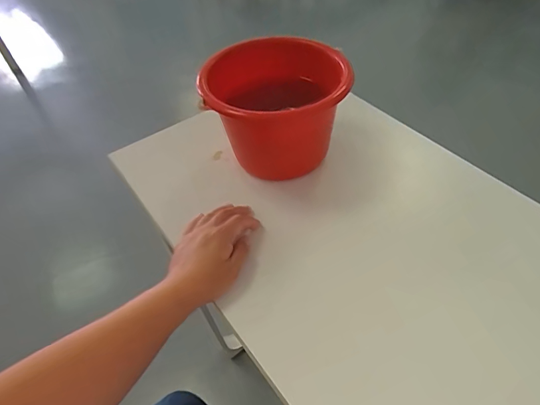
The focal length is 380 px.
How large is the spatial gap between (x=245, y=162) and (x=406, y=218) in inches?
14.80

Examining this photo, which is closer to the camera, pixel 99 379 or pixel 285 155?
pixel 99 379

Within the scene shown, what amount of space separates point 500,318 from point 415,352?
7.15 inches

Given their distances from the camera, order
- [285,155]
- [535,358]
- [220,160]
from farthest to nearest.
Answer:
[535,358]
[220,160]
[285,155]

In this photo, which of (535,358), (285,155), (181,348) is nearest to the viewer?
(285,155)

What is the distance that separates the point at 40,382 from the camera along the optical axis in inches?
13.10

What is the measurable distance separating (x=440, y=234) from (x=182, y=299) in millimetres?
536

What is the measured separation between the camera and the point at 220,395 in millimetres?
1078

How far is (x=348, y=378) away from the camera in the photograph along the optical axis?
78.2 cm

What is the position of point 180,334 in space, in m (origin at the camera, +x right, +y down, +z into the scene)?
(-0.246, 0.365, 1.067)

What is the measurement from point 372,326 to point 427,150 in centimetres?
38.6

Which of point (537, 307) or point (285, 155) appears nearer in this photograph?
point (285, 155)

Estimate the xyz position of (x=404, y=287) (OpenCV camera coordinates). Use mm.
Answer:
(278, 174, 753)

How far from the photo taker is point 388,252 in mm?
744

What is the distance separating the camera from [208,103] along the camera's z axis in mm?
436

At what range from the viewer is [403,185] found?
0.676m

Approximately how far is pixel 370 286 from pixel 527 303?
307 millimetres

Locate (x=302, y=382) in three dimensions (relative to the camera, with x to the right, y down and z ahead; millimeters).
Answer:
(70, 380, 791)

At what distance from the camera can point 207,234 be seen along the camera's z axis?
1.383ft

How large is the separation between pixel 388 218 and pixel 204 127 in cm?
38.3

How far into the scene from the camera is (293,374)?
0.796 meters

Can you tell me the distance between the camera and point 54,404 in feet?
1.079

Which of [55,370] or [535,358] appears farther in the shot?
[535,358]
